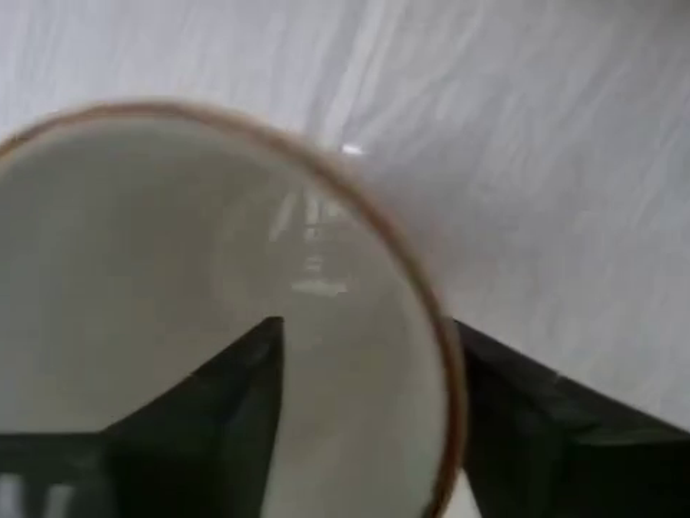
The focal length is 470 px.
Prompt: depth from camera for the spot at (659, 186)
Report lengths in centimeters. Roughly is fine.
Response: Roughly 17 centimeters.

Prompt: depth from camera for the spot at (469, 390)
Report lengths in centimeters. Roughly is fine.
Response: Roughly 9 centimeters.

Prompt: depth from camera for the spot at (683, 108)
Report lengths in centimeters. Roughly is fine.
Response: Roughly 17 centimeters.

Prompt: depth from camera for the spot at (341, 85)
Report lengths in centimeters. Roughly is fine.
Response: Roughly 18 centimeters.

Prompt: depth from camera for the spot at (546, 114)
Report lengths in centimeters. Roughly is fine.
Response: Roughly 17 centimeters.

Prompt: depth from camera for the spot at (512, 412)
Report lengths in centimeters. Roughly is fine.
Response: Roughly 7 centimeters.

